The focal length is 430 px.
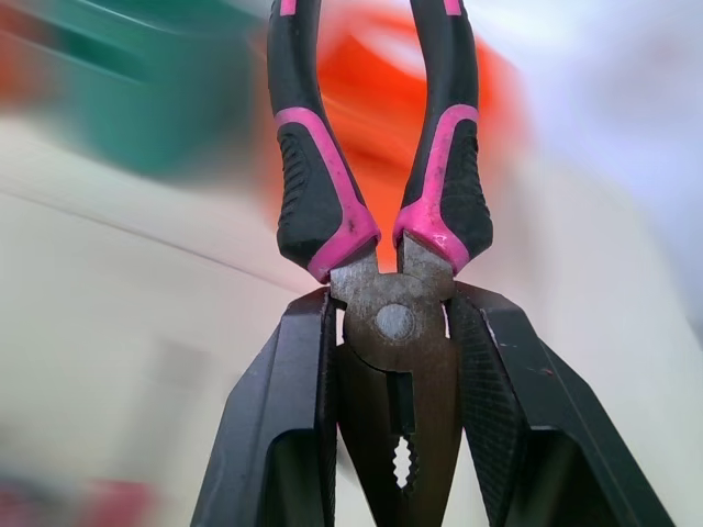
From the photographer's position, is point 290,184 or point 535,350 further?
point 290,184

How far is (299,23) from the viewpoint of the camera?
0.325ft

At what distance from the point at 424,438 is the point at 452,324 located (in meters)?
0.022

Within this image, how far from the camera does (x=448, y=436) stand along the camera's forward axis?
0.260 ft

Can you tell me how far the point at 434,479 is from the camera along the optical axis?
7.9cm

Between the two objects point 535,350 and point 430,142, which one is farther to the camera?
point 430,142

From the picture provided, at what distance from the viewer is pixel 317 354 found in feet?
0.221

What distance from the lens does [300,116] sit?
0.091 m

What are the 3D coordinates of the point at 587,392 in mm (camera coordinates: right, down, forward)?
(34, 18, 62)

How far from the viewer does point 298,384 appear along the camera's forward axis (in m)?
0.063

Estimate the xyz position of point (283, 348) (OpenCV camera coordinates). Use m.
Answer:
(-0.011, 0.013, 0.068)

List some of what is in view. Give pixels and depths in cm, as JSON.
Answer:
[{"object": "black-and-pink pliers", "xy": [435, 228], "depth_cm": 8.4}]

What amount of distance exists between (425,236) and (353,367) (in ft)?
0.095

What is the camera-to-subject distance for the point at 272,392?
0.203 feet

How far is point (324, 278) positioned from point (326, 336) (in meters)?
0.017

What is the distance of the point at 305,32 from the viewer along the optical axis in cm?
10.0

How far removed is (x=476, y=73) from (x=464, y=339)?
63 millimetres
